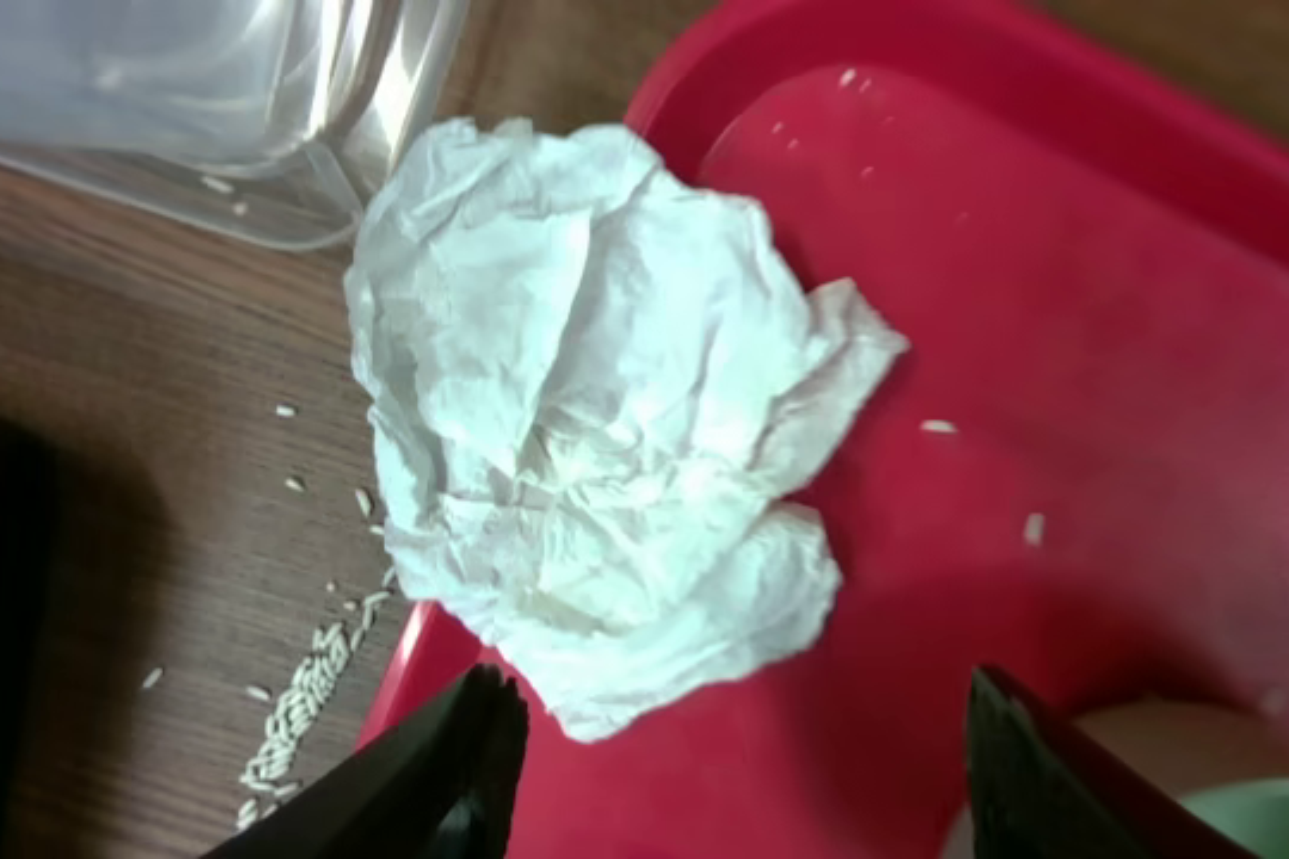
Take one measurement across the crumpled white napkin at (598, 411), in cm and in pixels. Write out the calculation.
Physical span ≈ 9.7 cm
Edge pixels: (439, 603), (764, 212)
Span in the image = √((764 − 439)² + (603 − 212)²) = 508 px
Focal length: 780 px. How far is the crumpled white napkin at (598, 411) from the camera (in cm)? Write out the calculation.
Depth = focal length × physical span ÷ span in the image = 780 × 9.7 ÷ 508 = 14.9 cm
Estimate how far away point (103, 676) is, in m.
0.18
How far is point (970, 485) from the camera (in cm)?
16.8
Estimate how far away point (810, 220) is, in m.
0.16
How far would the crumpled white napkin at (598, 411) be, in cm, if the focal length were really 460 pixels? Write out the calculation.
Depth = focal length × physical span ÷ span in the image = 460 × 9.7 ÷ 508 = 8.8 cm
